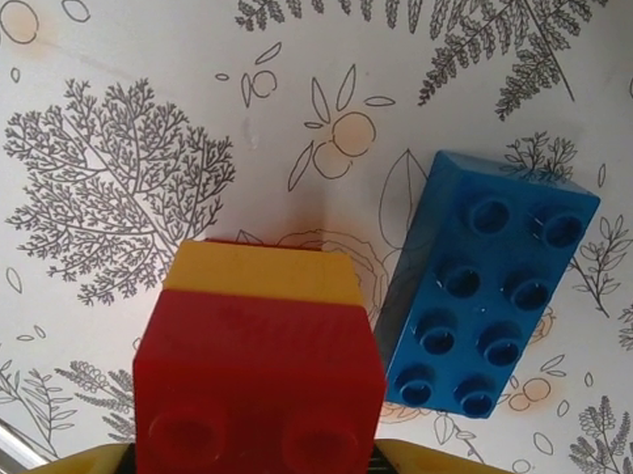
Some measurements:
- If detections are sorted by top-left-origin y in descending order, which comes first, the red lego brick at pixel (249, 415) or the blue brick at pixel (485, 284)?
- the red lego brick
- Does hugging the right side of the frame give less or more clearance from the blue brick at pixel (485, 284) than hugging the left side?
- less
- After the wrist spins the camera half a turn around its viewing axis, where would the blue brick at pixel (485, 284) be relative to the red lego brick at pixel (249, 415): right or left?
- left
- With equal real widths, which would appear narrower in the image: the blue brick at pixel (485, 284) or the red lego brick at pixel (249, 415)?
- the blue brick
